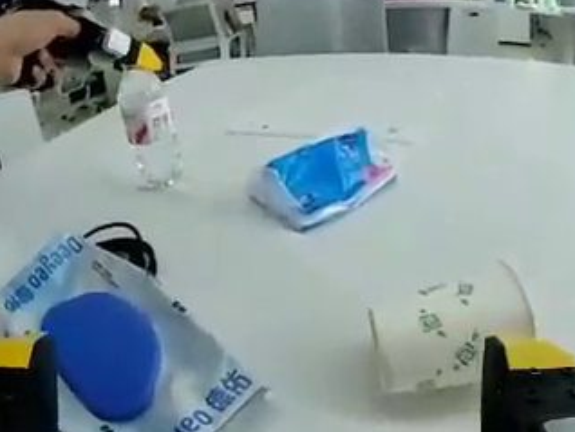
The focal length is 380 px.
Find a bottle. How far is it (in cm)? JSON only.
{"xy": [145, 109], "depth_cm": 43.4}
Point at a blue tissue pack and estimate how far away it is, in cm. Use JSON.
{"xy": [329, 174], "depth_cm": 40.2}
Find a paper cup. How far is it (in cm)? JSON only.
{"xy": [427, 337], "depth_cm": 17.1}
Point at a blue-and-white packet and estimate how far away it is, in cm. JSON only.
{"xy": [201, 389], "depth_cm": 21.1}
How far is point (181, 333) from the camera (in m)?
0.245
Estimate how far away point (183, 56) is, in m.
2.706
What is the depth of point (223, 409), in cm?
19.7
